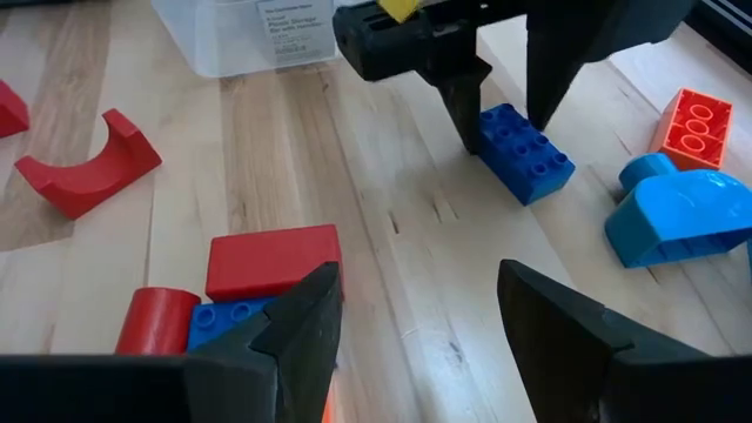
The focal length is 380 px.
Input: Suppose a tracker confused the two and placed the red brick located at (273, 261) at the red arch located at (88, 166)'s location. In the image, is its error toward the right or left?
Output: left
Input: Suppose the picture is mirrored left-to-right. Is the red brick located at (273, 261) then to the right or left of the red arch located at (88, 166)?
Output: left
